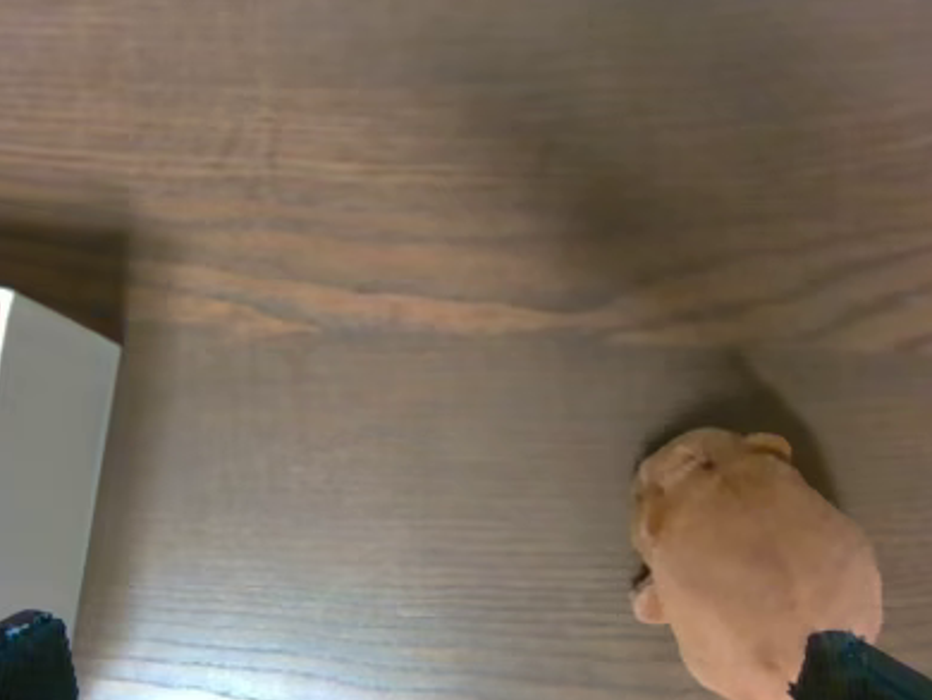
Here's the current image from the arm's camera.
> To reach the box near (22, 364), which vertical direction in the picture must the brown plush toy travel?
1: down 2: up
2
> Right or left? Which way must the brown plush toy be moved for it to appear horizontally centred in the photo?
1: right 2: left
2
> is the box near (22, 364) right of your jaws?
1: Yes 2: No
2
